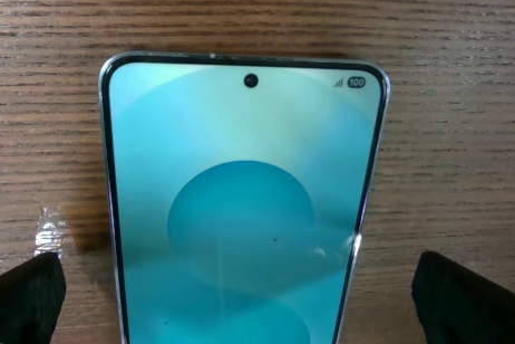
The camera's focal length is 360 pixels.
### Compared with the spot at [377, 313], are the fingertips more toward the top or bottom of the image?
top

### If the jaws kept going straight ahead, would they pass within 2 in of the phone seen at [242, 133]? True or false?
true

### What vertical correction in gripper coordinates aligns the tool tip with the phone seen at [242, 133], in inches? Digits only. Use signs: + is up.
1.4

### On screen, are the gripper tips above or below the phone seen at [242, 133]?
below

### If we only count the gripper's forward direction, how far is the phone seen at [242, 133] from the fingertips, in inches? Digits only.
0.4

